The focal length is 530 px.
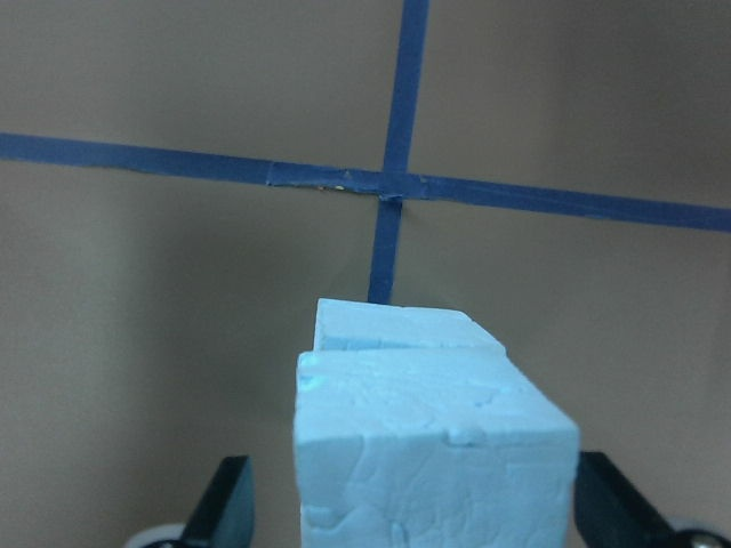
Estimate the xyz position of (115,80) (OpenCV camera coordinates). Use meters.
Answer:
(-0.097, -0.075, 0.203)

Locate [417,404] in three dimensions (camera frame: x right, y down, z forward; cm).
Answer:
(1.2, 3.2, 13.1)

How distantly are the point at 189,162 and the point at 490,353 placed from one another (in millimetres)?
136

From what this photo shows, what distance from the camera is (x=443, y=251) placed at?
0.221 meters

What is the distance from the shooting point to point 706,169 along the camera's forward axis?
0.224 m

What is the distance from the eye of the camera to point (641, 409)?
238mm

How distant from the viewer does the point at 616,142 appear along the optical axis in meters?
0.219

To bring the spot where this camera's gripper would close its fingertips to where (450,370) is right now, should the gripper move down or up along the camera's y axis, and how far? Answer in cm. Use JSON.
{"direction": "up", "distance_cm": 3.0}

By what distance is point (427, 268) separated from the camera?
0.221m

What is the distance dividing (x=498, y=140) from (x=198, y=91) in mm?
121

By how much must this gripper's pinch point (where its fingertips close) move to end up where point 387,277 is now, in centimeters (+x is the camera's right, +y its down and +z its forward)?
(-0.4, -5.7, 6.1)

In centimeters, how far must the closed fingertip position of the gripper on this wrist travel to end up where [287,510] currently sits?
9.8

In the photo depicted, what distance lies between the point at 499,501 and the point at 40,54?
22.0 cm

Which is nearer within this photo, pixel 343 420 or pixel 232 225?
pixel 343 420

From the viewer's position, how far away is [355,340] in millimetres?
165

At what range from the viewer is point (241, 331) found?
0.721ft

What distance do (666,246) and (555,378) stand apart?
2.92 inches

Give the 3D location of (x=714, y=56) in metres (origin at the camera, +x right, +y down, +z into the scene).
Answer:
(0.143, -0.091, 0.217)

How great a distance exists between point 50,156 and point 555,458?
0.206m

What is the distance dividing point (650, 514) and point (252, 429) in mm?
159

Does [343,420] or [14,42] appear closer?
[343,420]

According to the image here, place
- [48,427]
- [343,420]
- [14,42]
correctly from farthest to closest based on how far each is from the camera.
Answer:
1. [48,427]
2. [14,42]
3. [343,420]

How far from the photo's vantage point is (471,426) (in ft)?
0.401

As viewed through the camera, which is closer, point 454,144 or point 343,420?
point 343,420

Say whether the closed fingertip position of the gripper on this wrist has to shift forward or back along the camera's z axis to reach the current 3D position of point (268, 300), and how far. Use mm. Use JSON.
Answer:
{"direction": "forward", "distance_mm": 59}

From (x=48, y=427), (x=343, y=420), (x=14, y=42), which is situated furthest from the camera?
(x=48, y=427)

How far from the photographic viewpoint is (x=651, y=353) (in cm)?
23.4
